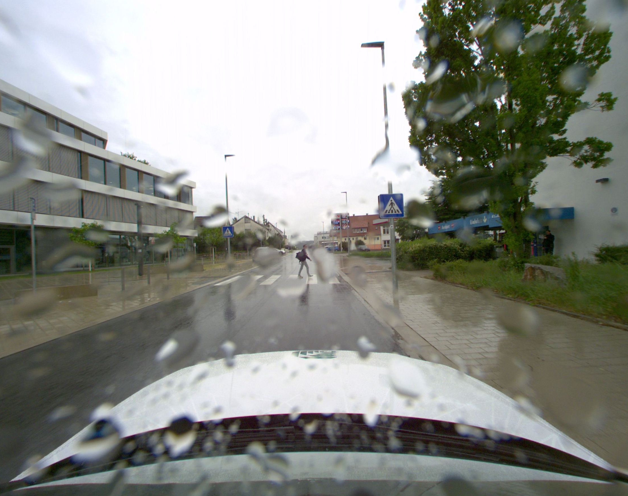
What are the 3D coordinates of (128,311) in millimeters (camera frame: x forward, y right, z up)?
(6770, -4612, -1563)

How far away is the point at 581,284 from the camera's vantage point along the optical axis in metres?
5.57

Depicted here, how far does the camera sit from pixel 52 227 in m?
27.1

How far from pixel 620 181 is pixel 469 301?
37.6 ft

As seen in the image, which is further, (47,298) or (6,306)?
(47,298)

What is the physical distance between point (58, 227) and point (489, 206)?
36.8 metres

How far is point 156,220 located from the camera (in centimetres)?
3947

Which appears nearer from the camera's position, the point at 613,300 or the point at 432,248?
the point at 613,300

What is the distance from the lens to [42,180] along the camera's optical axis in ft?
85.0

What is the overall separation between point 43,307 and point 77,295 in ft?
2.88

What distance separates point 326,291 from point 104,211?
34.2 m

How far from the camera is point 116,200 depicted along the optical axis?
110 ft

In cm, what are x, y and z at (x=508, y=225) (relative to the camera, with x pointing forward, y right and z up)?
(1005, 706, 82)

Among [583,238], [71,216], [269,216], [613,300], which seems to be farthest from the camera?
[71,216]

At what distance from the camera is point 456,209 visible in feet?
109

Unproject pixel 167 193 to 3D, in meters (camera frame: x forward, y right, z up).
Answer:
(41.82, -22.55, 8.23)

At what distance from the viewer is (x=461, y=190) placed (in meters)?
31.6

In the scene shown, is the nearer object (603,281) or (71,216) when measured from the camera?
(603,281)

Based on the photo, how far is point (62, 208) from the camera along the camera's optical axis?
27.7 metres

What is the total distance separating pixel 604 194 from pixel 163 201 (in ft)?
149

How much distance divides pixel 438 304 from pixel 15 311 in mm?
10993

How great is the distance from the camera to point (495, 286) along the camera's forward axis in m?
7.71

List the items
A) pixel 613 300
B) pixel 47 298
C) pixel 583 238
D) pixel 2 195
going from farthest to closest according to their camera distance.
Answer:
pixel 2 195 → pixel 583 238 → pixel 47 298 → pixel 613 300
